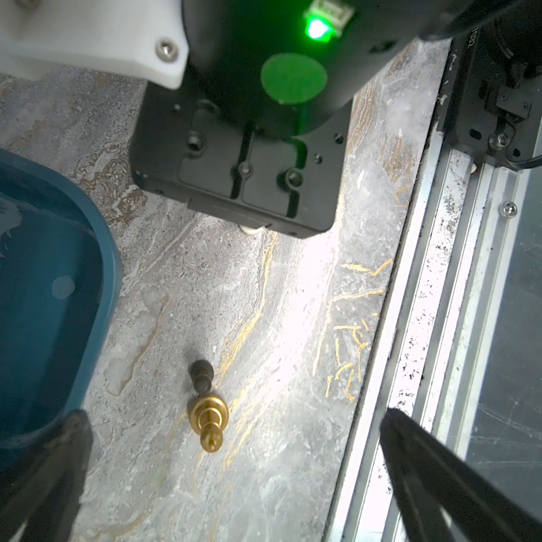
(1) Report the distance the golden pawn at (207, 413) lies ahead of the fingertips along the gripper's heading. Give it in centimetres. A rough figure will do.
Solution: ~7 cm
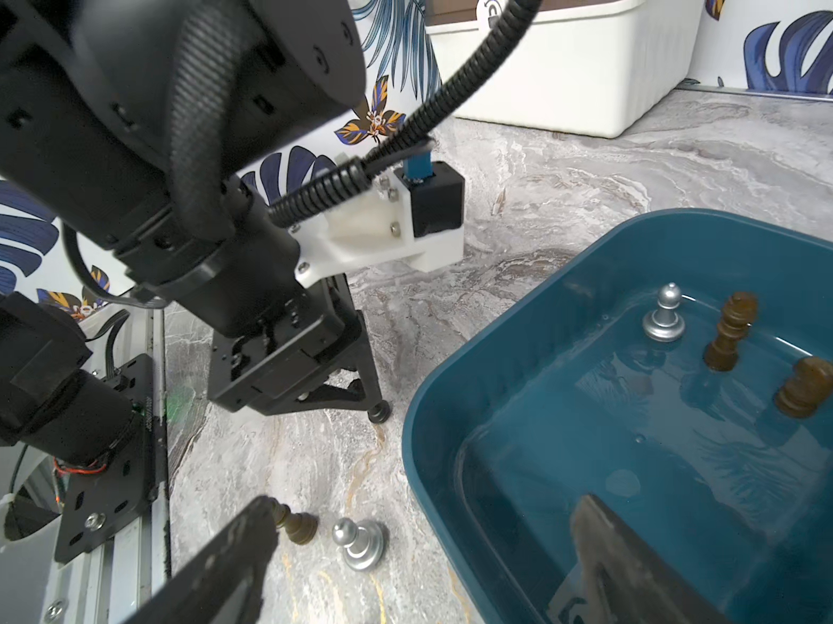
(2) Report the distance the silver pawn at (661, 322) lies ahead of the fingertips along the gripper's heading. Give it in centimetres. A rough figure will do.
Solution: ~15 cm
